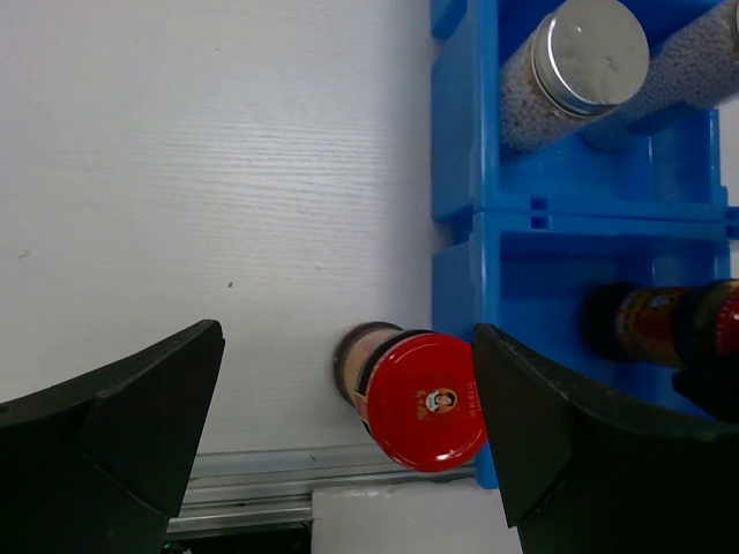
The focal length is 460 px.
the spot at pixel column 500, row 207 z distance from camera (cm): 25.0
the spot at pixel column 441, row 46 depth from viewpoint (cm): 36.7
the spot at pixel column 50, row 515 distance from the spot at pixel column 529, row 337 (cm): 35.4
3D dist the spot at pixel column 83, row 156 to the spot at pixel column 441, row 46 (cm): 28.4
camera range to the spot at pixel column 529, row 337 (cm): 37.1
